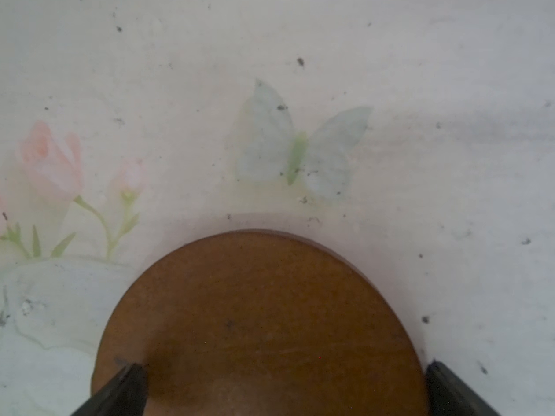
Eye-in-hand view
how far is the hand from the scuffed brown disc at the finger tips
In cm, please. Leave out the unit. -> 1.3
